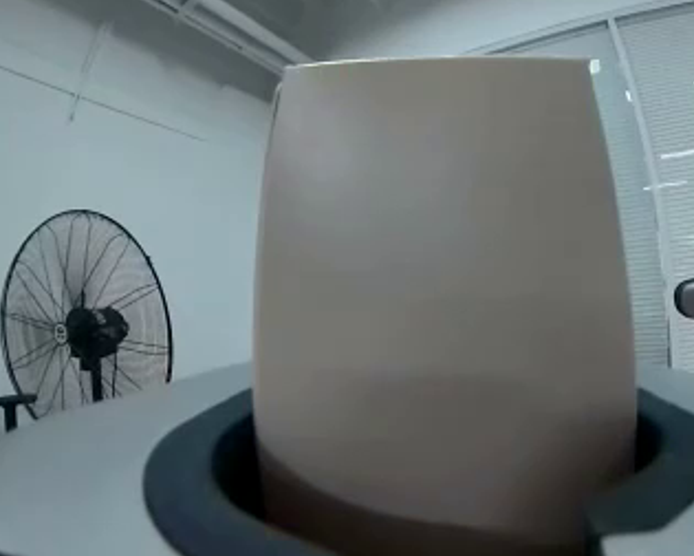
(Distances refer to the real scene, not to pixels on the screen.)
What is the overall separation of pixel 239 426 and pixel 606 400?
0.295ft

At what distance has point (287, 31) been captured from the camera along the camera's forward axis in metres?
2.460

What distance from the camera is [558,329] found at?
0.211 ft

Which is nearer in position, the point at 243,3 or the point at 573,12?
the point at 573,12

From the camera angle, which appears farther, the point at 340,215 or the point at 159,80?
the point at 159,80

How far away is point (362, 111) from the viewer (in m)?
0.075

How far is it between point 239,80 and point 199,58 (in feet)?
1.236

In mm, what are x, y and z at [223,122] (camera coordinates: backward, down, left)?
(-2399, -1125, 997)

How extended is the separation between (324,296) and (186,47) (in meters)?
2.908

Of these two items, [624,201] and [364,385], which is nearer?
[364,385]

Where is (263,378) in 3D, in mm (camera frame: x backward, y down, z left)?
(-85, 24, 20)

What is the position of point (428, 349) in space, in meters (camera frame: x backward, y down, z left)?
(-0.073, 0.016, -0.017)

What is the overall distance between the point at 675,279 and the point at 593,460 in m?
1.481

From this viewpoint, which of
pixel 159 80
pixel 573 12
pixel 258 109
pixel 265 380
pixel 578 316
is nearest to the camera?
pixel 578 316

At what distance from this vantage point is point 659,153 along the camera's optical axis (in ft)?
2.992

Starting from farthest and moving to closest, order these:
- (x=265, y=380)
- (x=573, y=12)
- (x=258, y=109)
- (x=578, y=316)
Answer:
(x=258, y=109)
(x=573, y=12)
(x=265, y=380)
(x=578, y=316)

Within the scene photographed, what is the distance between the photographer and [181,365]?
2177 mm

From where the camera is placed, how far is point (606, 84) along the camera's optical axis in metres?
1.017

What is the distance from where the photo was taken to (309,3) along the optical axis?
2.165 m

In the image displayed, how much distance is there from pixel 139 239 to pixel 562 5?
279.0 cm

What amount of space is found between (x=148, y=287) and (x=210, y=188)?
0.782 metres

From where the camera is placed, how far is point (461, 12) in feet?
4.892

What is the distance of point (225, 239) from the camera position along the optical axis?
7.943ft
